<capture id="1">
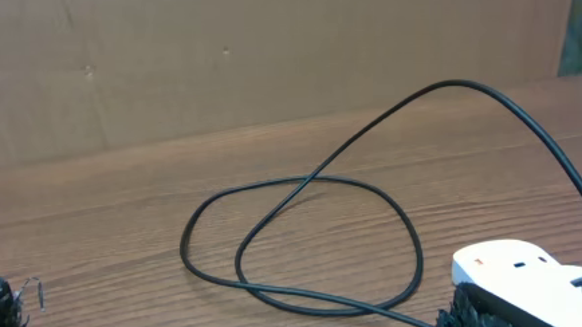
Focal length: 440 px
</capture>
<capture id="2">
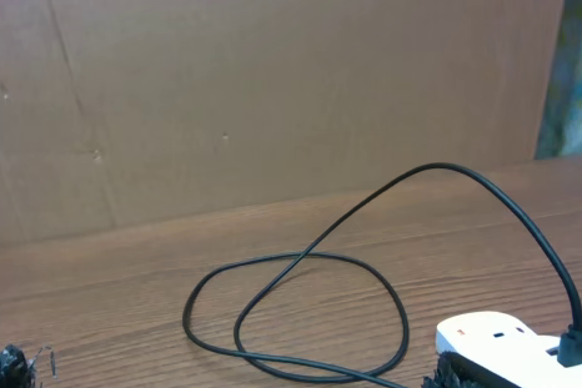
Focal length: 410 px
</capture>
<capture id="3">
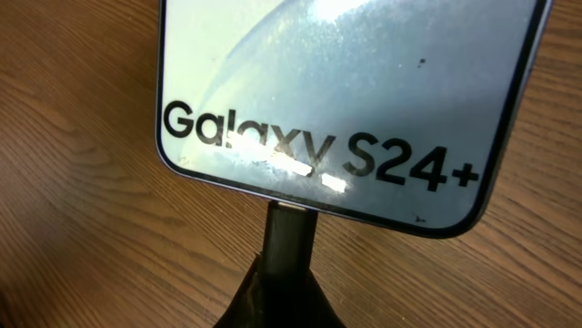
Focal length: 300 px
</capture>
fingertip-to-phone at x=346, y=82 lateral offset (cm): 1.2 right
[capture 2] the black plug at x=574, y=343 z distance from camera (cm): 14.8
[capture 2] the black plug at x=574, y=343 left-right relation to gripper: right
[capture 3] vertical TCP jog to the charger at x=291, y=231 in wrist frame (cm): 2.7 up
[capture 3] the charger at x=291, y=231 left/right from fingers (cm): 0.1 right
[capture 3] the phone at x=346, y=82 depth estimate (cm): 5.8
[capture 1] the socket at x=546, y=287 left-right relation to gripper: right
